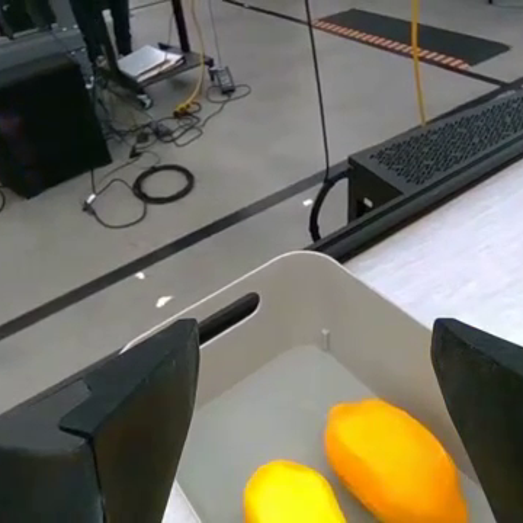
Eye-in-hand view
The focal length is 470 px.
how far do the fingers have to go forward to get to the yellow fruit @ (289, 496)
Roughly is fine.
0.07 m

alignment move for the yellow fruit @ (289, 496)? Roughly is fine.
0.00 m left, then 0.12 m down

